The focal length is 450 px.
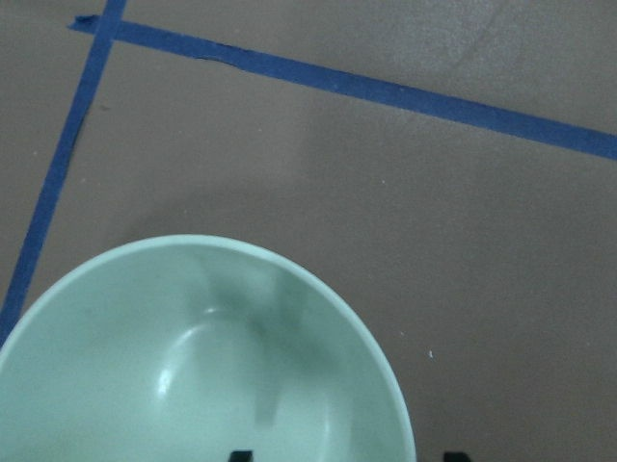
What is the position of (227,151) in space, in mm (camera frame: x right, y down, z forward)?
(-36, -34, 195)

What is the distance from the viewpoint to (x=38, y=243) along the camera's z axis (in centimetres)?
20.0

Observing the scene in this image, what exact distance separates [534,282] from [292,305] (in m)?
0.096

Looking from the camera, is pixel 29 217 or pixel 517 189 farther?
pixel 29 217

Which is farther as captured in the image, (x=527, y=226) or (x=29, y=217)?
(x=29, y=217)

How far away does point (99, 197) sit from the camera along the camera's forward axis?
0.199 meters

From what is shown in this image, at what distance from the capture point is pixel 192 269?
16.6 centimetres

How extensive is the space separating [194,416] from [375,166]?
0.418 feet

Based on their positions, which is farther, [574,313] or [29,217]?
[29,217]

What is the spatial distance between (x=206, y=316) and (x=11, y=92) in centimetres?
14.3

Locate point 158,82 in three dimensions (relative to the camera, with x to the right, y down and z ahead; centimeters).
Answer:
(-6.8, -6.7, 20.1)

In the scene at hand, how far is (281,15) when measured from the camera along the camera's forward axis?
0.198m

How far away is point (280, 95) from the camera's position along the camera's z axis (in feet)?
0.639

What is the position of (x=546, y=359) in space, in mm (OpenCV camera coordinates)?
(92, 51, 173)

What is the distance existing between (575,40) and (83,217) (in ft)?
0.732

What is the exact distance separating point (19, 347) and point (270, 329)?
87mm

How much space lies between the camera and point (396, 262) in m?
0.182

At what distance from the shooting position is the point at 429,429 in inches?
6.87

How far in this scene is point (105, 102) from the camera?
0.203 metres

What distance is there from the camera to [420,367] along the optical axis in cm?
17.7

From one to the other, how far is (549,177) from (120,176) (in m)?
0.182
